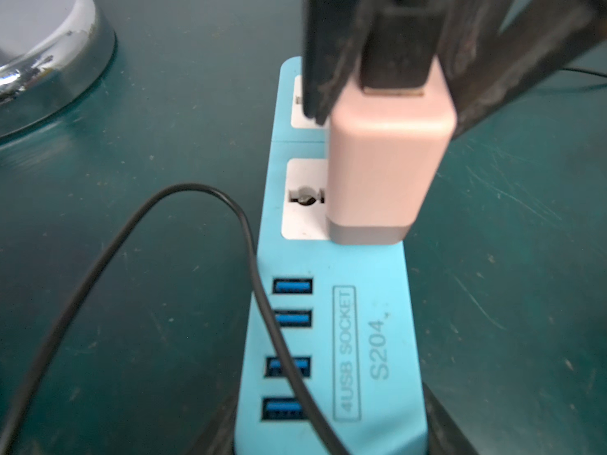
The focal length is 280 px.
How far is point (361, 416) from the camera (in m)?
0.069
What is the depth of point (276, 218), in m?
0.091
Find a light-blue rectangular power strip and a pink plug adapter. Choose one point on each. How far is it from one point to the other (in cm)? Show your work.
Light-blue rectangular power strip: pixel (350, 342), depth: about 7.6 cm
Pink plug adapter: pixel (391, 131), depth: about 5.8 cm
Gap in the image plane: about 4.8 cm
Depth gap = 7.6 - 5.8 = 1.8 cm
Total distance = sqrt(gap in the image plane^2 + depth gap^2) = sqrt(4.8^2 + 1.8^2) = 5.1 cm
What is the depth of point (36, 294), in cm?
10.3
